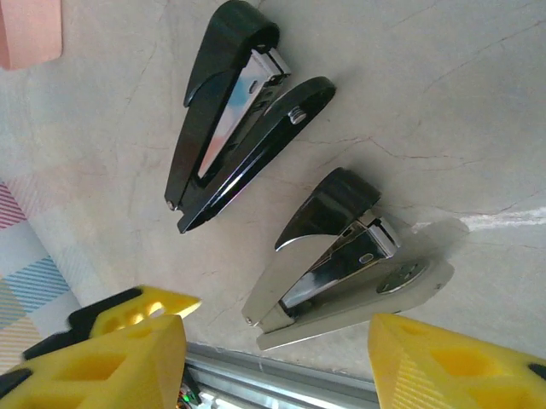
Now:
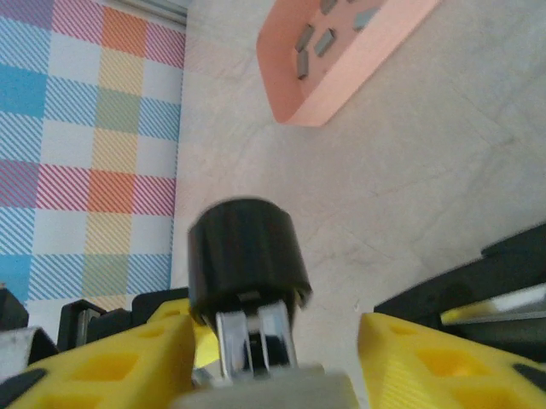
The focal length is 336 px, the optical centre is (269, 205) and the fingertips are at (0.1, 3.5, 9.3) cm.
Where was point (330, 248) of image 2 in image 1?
[132, 167]
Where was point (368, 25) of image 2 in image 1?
out of view
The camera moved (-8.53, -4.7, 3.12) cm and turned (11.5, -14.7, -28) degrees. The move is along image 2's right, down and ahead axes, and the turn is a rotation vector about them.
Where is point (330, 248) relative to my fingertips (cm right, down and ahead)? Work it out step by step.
Match in image 1: (132, 167)
Lens distortion: small
Corrected for the turn = (132, 167) rotated by (-11.5, 14.7, 28) degrees = (239, 197)
Shift in x = 239 − 330 = -91 px
Pixels from centre = 239 − 269 = -30 px
Depth = (focal length × move right − pixels from centre × move ahead) ÷ shift = (336 × (-8.53) − (-30) × 3.12) ÷ (-91) = (-2866.08 − (-93.6)) ÷ (-91) = -2772.48 ÷ (-91) = 30.5 cm
Right of the camera = (x − centre x) × depth ÷ focal length = (330 − 269) × 30.5 ÷ 336 = 5.5 cm
Down from the camera = (y − centre y) × depth ÷ focal length = (248 − 205) × 30.5 ÷ 336 = 3.9 cm
Offset = (right, down, depth) − fingertips = (5.5, 3.9, 30.5) − (0.1, 3.5, 9.3) = (5.4, 0.4, 21.2) cm
Between the fingers? no
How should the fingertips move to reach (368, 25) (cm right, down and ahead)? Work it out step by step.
Match in image 1: out of view, so can't triangulate
Estimated depth ≈ 22.2 cm
Right of the camera ≈ 6.6 cm
Down from the camera ≈ -12.1 cm
Offset = (right, down, depth) − fingertips = (6.6, -12.1, 22.2) − (0.1, 3.5, 9.3) = (6.5, -15.6, 12.9) cm
Between the fingers? no
